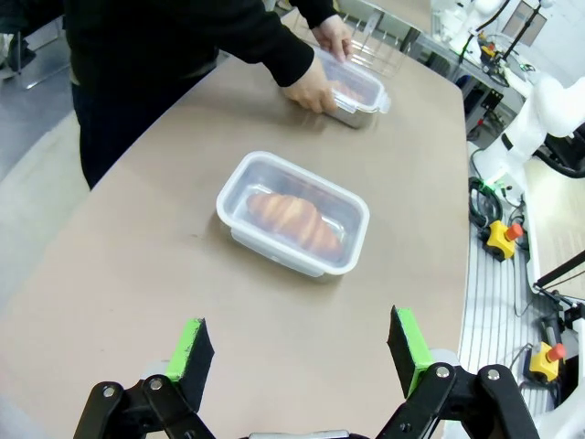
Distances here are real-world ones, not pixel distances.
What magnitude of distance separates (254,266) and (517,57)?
2940 mm

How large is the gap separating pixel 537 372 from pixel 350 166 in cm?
68.7

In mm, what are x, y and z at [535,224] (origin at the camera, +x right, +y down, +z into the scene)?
(755, 0, 838)

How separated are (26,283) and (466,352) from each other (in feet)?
2.622

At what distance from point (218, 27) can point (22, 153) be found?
1571mm

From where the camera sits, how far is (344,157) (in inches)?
23.43

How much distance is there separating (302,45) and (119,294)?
0.472 meters

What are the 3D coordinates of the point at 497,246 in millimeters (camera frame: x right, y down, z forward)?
(541, 58, 758)

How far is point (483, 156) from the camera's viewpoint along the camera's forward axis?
934 mm

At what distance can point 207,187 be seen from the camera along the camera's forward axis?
1.569ft

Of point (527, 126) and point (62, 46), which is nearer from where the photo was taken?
point (527, 126)

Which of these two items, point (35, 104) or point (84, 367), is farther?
point (35, 104)

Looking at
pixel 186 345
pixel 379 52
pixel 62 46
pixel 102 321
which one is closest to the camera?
pixel 186 345

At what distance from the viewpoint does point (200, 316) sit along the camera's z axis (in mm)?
379

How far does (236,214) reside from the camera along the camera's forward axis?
45.3 cm

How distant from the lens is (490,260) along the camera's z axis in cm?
77.7

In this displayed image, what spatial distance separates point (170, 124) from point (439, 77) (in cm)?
87.9

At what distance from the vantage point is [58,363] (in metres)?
0.293

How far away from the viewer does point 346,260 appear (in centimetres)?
42.6

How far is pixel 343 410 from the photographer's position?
365 millimetres

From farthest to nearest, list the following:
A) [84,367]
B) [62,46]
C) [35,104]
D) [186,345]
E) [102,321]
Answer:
1. [62,46]
2. [35,104]
3. [102,321]
4. [84,367]
5. [186,345]

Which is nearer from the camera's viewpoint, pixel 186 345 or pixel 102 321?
pixel 186 345

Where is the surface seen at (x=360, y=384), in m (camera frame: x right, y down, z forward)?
(0.088, 0.207, 0.389)
